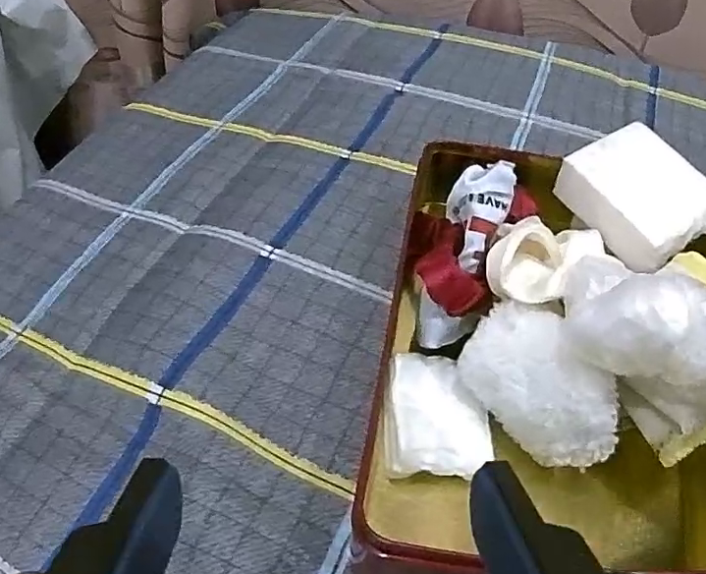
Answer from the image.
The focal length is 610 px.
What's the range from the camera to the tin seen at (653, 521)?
Maybe 233 millimetres.
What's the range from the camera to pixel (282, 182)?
Maybe 386 millimetres.
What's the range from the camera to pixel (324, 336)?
Maybe 301 millimetres.
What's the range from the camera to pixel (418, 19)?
Maybe 571 millimetres.
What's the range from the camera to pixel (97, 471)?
Maybe 243 millimetres.
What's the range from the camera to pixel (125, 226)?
Maybe 357 millimetres.
